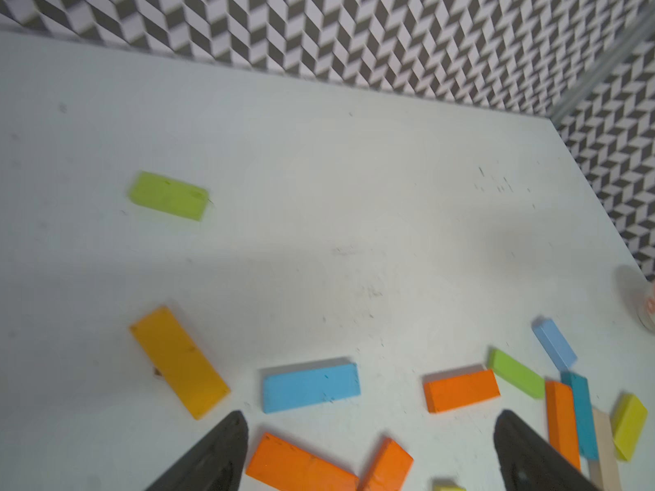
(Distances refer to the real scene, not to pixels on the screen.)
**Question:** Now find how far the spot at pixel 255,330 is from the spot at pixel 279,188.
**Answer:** About 6.6 inches

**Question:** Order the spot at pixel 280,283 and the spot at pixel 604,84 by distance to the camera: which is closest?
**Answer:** The spot at pixel 280,283

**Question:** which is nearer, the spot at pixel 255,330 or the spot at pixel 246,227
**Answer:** The spot at pixel 255,330

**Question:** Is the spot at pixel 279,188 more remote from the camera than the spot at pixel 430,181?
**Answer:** No

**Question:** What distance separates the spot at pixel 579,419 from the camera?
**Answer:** About 11.3 inches

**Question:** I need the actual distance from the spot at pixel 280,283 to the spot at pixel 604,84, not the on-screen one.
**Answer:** About 32.4 inches

